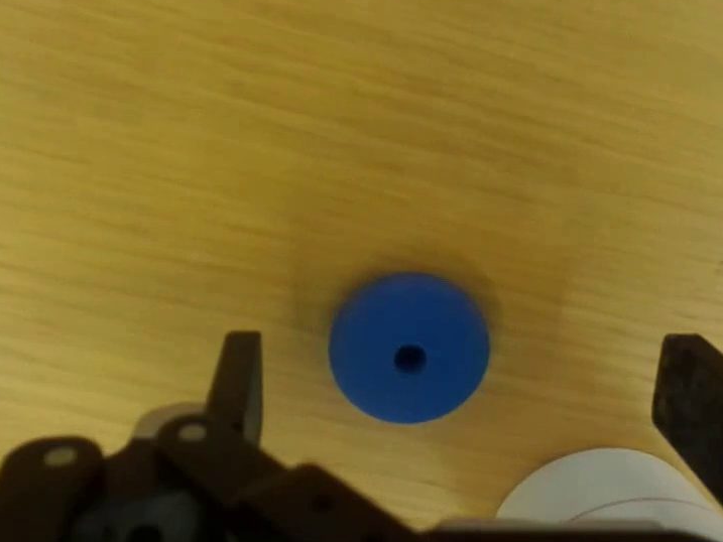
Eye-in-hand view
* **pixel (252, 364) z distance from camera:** 13.9 cm
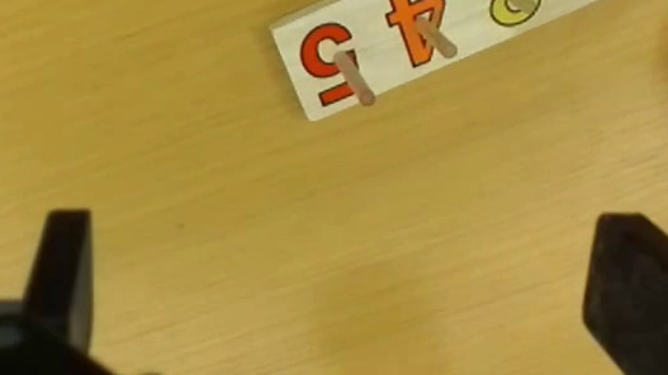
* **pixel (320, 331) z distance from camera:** 54.1 cm
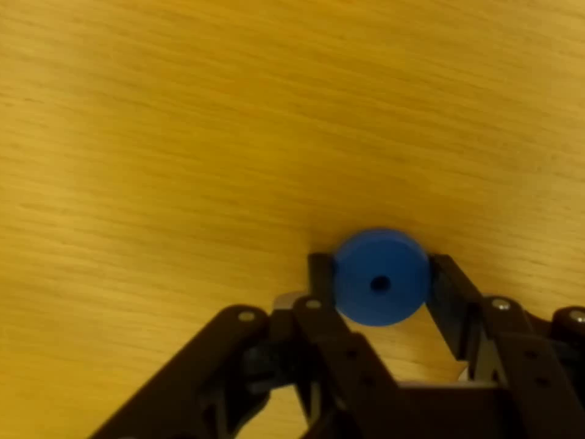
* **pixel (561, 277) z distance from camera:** 17.4 cm
